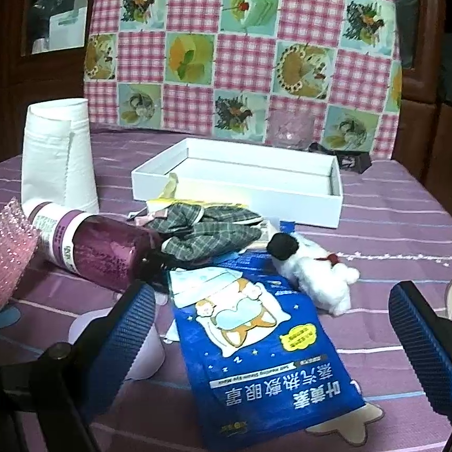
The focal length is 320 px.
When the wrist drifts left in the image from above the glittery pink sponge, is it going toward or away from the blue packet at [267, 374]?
away from
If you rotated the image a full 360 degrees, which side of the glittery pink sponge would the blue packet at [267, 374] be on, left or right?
right
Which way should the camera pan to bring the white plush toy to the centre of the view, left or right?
right
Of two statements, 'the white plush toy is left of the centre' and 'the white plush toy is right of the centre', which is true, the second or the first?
the second
